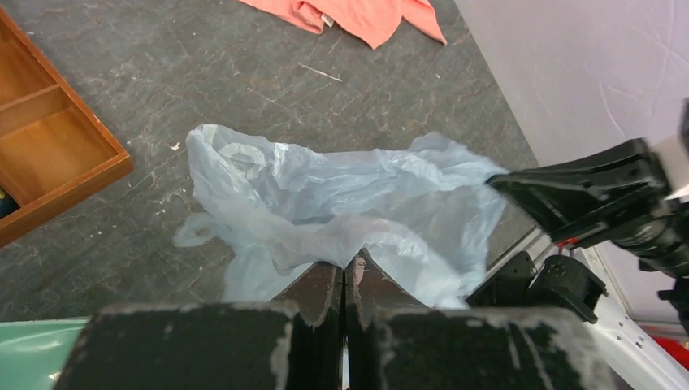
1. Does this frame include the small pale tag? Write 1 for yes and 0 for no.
1
